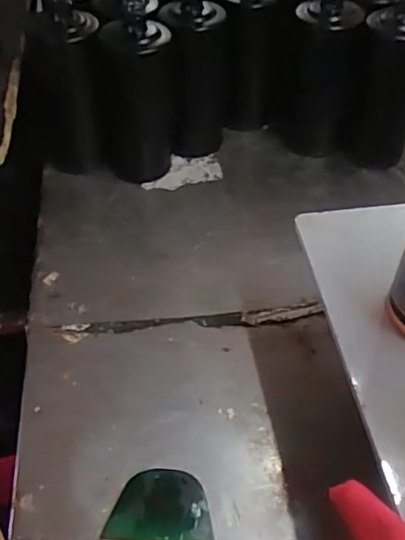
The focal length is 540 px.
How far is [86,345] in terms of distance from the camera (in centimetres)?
52.1

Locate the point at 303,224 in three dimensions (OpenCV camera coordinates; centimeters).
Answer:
(8.7, -3.8, 46.9)

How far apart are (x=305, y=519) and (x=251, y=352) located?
0.167 meters

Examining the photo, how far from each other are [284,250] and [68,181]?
29.1cm

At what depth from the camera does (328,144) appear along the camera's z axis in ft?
2.529

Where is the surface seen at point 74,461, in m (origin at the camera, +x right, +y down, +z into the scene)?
(-0.105, 0.156, 0.432)

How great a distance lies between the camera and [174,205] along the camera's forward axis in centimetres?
67.6

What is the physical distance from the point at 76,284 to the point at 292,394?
0.253 m

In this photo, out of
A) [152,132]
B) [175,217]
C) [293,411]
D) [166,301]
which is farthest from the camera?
[152,132]

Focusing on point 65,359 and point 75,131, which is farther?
point 75,131

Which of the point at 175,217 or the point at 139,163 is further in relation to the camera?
the point at 139,163

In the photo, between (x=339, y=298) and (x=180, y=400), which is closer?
(x=339, y=298)

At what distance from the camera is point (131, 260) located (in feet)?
1.979

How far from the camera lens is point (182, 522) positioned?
39.2 cm

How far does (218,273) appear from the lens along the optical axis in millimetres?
591

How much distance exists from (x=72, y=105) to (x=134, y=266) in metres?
0.250

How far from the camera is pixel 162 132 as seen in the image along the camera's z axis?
0.727 metres

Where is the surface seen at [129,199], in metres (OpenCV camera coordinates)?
(-0.091, -0.087, 0.685)

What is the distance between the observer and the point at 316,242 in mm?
454

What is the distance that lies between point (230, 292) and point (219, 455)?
187mm

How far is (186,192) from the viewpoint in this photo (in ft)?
2.281

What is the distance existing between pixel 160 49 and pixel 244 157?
0.597 ft

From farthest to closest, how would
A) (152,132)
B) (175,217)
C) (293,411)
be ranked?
1. (152,132)
2. (175,217)
3. (293,411)
